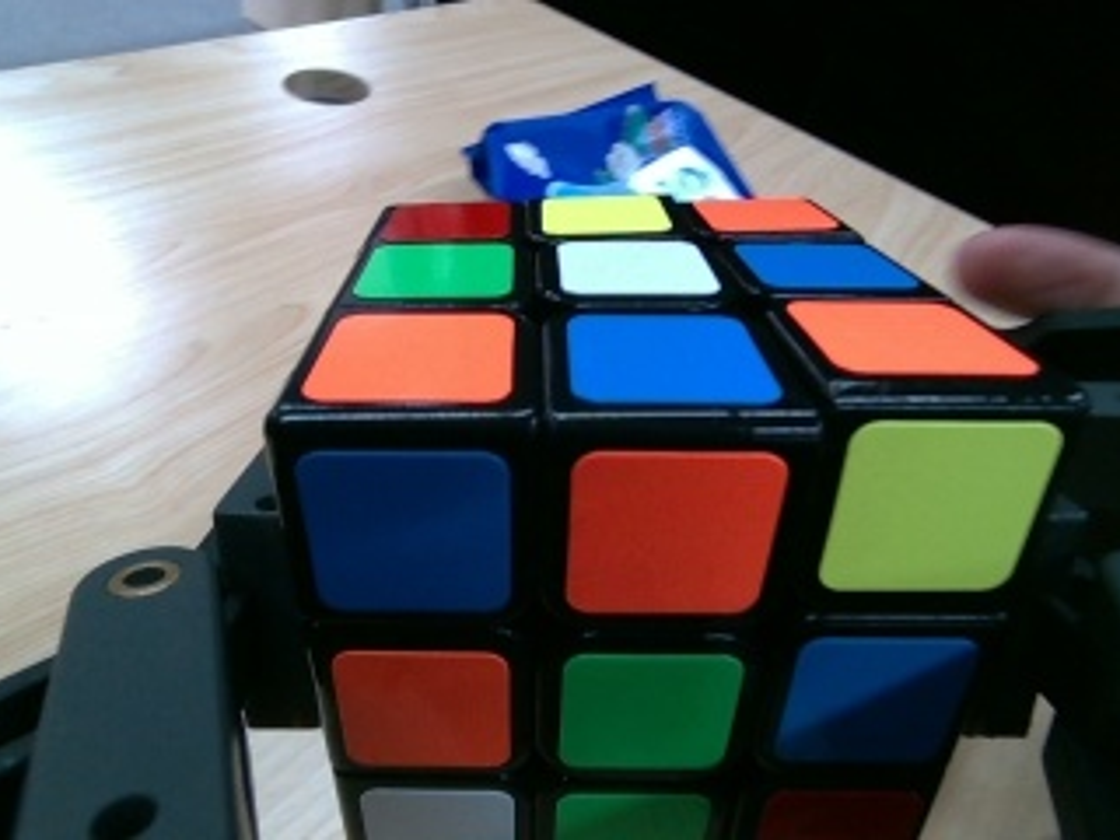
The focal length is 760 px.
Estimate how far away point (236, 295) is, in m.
0.30
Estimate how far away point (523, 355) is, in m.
0.07
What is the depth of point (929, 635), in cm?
6.8
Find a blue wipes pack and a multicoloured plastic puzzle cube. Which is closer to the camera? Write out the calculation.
Blue wipes pack: pixel (628, 148), depth ≈ 35.2 cm
Multicoloured plastic puzzle cube: pixel (666, 449), depth ≈ 5.8 cm
Depths: 5.8 < 35.2
Closer to the camera: multicoloured plastic puzzle cube
